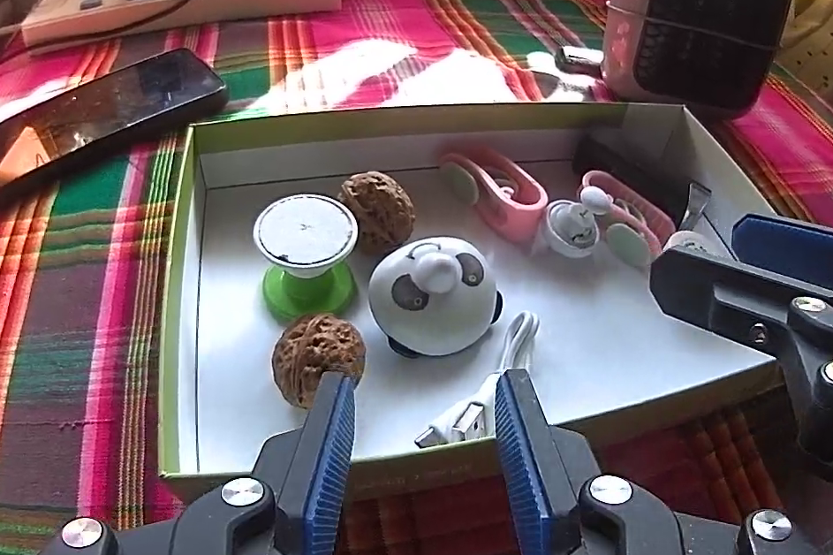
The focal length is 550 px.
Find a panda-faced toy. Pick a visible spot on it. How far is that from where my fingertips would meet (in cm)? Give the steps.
Where the fingertips would meet: at (421, 390), depth ≈ 13.1 cm
Panda-faced toy: at (434, 300), depth ≈ 17.8 cm
Forward = object depth - fingertip depth = 17.8 - 13.1 = 4.7 cm
Right of the fingertips ≈ 0.4 cm
Down from the fingertips ≈ -1.8 cm
Total distance = √(forward² + right² + down²) = √(4.7² + 0.4² + (-1.8)²) = 5.0 cm
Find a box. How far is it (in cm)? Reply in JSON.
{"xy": [616, 371], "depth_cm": 18.6}
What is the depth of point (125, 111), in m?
0.251
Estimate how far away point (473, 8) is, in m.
0.408
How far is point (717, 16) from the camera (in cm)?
26.4
